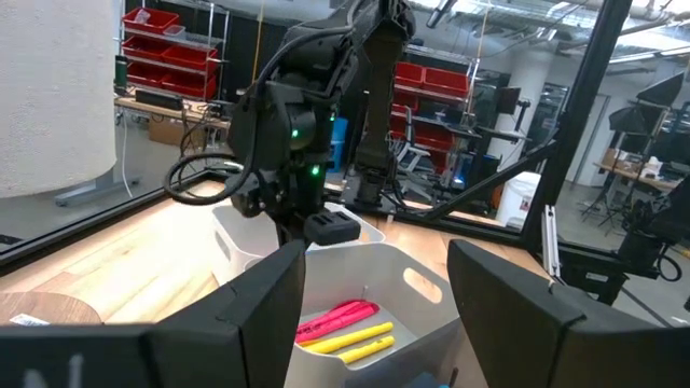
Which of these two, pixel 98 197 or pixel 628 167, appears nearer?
pixel 98 197

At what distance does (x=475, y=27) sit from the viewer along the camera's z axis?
4.351 m

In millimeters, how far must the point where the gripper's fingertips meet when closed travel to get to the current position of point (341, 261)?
296

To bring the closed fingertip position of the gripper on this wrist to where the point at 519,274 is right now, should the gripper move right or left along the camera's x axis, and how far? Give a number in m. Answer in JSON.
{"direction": "right", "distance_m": 0.029}

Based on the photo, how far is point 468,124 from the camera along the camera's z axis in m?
3.873

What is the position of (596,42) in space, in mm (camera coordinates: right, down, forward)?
(464, -289, 644)

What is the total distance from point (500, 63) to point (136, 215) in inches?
188.59

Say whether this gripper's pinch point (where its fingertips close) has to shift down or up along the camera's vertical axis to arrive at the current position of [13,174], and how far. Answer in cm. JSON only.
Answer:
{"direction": "up", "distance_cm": 3.0}

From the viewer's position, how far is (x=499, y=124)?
3966mm

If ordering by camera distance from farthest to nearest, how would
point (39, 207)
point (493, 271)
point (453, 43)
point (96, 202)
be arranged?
point (453, 43)
point (96, 202)
point (39, 207)
point (493, 271)

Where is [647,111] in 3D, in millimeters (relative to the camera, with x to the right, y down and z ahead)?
(3674, -1052, 4237)

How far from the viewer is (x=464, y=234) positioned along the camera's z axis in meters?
0.770

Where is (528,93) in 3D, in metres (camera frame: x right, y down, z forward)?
(2.322, -1.336, 4.453)

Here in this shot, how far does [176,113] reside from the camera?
78.75 inches

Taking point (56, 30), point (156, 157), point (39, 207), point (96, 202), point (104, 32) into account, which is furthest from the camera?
point (156, 157)

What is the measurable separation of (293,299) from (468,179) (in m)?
4.014

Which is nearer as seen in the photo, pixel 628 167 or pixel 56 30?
pixel 56 30

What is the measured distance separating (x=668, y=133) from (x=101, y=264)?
574.4 cm

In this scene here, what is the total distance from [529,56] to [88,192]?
4880 millimetres

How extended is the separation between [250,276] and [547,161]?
2.533 ft

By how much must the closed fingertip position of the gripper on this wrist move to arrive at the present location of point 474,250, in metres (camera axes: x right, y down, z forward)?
(0.025, -0.004, -0.014)

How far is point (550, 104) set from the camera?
4.205 metres

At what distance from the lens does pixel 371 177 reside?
0.763 m

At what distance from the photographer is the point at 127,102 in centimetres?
202.0

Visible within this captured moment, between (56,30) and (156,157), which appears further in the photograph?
(156,157)

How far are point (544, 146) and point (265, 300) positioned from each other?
0.770 meters

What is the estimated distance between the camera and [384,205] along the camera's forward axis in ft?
2.579
